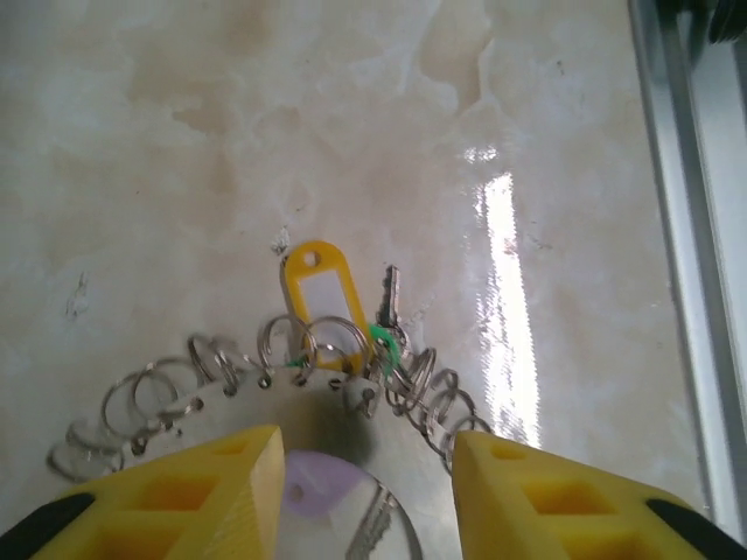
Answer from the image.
For the tool tip to get to the yellow tag @ (318, 274), move it 1.8 cm left, 0.4 cm up and 7.8 cm forward.
For the tool tip to get to the lilac tag @ (313, 484), move it 1.9 cm left, 5.7 cm down and 4.0 cm forward.
Projected onto the approach axis, the distance from the fingertips to the bare metal key @ (389, 298) comes to 7.6 cm.
The off-center distance of the bare metal key @ (389, 298) from the gripper centerline is 0.7 cm right.
